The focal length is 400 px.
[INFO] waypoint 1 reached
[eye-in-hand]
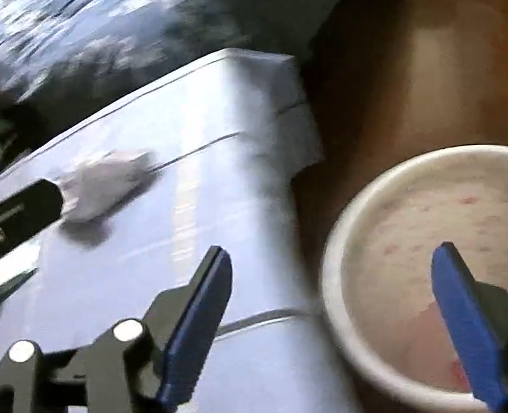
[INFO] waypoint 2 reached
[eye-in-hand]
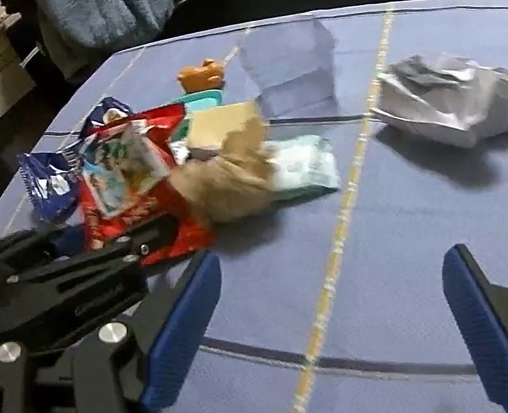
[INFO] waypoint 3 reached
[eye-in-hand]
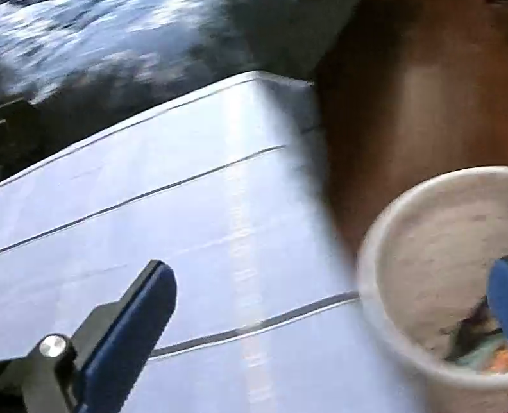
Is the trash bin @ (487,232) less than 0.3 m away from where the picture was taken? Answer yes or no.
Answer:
no
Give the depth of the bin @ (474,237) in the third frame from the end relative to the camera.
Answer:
It's roughly 0.384 m from the lens.
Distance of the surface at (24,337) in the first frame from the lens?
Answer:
Depth: 0.270 m.
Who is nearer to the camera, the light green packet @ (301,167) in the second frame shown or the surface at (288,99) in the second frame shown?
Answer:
The light green packet @ (301,167) in the second frame shown is closest.
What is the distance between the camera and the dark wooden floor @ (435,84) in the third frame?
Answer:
Depth: 1.220 m.
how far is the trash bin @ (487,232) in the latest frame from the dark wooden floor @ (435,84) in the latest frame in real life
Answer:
Estimated: 1.022 m.
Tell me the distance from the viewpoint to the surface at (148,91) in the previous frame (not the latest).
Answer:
Roughly 0.401 m.
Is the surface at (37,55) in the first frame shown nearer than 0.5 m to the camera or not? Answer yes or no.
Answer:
no
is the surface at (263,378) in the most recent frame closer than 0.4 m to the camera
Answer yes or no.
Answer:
yes
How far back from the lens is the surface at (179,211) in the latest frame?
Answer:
Somewhere near 0.328 m.
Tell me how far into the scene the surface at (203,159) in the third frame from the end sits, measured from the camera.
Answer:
Its depth is about 0.318 m.
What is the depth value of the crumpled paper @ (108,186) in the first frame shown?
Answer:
About 0.314 m.
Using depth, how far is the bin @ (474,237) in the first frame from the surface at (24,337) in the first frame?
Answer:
I get 0.449 m.
